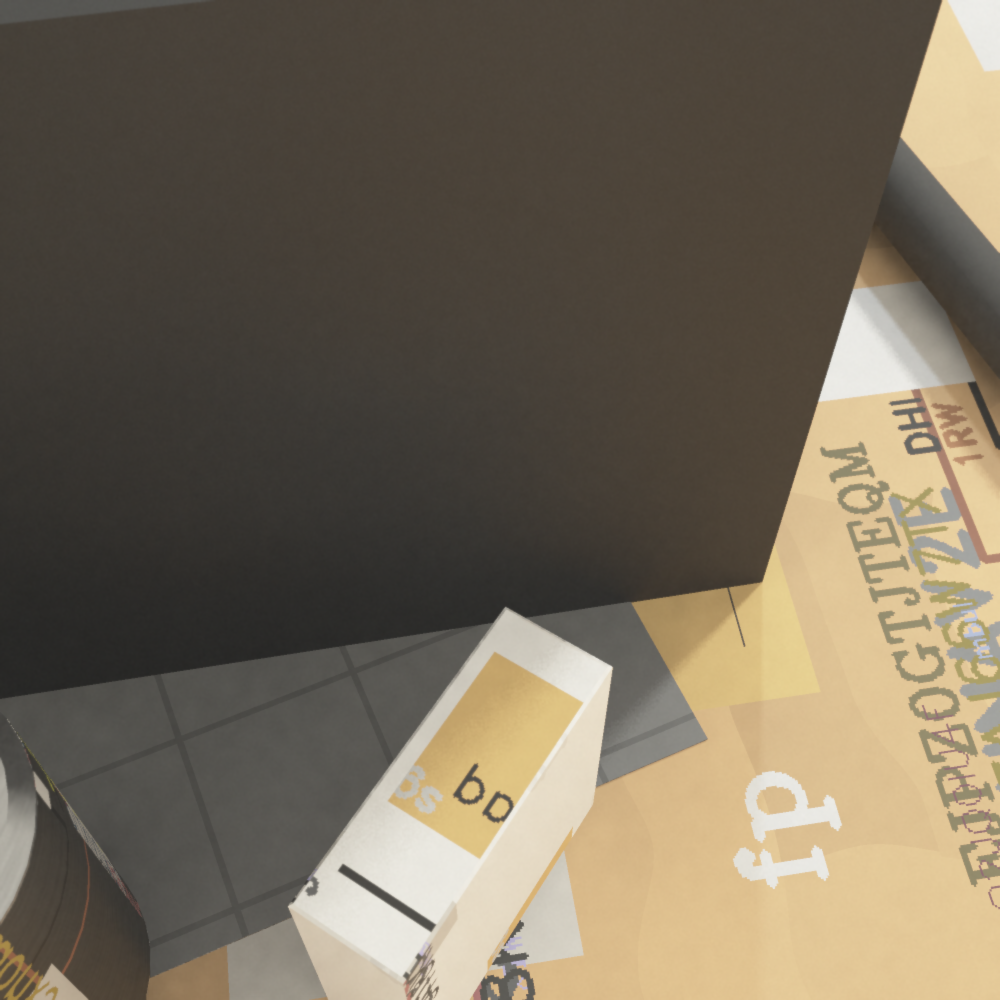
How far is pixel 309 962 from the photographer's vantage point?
353 mm

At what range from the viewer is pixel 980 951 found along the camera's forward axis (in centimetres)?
35.4

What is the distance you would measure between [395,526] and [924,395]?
0.195 meters

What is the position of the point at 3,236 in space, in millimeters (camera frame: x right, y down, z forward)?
(-89, -47, 251)

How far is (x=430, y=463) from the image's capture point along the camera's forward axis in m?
0.333

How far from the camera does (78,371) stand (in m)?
0.284

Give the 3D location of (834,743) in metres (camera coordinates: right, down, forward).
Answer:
(0.093, 0.067, 0.385)

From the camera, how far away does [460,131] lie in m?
0.249

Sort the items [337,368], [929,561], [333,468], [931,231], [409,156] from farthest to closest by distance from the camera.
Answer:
[931,231], [929,561], [333,468], [337,368], [409,156]

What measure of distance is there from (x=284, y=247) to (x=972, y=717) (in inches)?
9.42

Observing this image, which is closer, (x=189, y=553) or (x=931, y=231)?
(x=189, y=553)

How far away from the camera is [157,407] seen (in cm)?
29.8

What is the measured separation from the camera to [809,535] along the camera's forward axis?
0.422 meters

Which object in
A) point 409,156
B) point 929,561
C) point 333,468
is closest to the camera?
point 409,156

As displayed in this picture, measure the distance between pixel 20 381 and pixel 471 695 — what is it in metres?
0.114

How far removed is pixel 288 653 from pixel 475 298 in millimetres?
152

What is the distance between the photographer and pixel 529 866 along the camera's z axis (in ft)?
1.088

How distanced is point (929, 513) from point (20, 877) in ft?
0.936

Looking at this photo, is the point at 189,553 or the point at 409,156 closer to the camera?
the point at 409,156

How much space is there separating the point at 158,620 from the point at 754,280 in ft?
0.596

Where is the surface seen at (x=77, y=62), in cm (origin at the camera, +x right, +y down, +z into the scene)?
(-6.8, -7.0, 22.3)

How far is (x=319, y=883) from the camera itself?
278mm
